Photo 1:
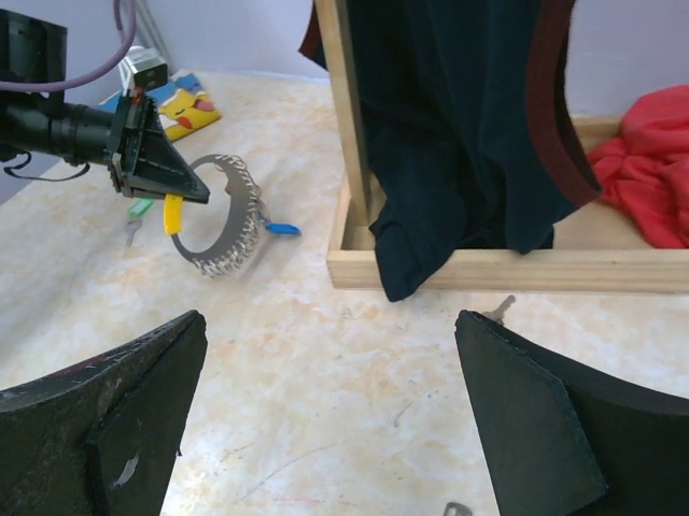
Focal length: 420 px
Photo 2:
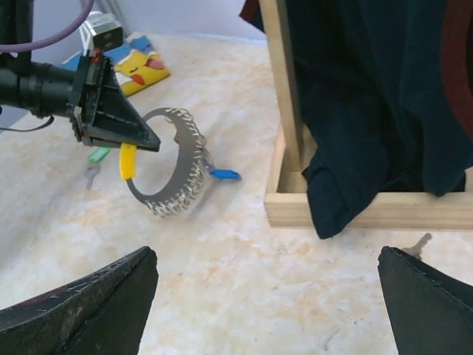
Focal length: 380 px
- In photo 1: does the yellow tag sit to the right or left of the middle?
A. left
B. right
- A
